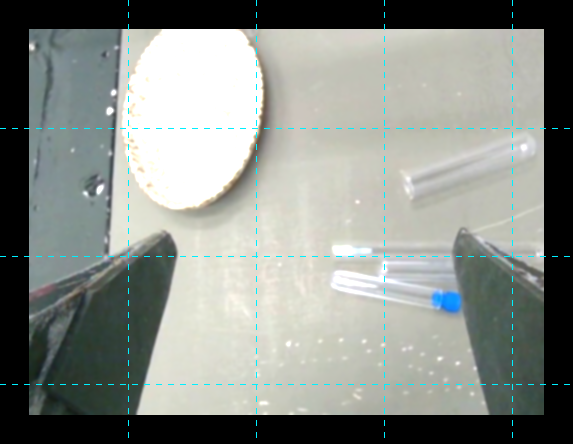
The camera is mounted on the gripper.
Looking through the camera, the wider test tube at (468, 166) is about thirty-five centimetres away.
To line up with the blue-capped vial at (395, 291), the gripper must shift right.
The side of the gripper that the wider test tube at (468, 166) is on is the right.
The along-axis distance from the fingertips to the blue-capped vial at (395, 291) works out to seven centimetres.
